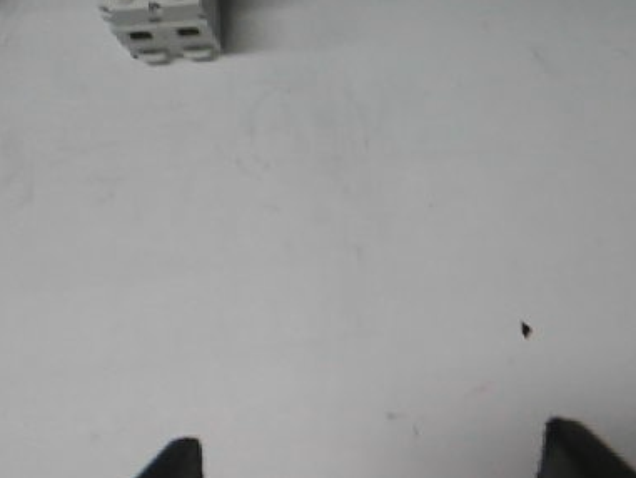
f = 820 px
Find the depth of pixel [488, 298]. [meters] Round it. About 0.30 m
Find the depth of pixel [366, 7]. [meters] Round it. About 0.33 m
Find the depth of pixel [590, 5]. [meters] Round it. About 0.33 m
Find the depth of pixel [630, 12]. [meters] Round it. About 0.32 m
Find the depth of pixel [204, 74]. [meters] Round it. About 0.33 m
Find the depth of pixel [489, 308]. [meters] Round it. About 0.30 m
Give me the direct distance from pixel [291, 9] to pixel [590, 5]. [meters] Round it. About 0.12 m
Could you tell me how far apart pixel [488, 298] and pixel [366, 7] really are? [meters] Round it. About 0.13 m
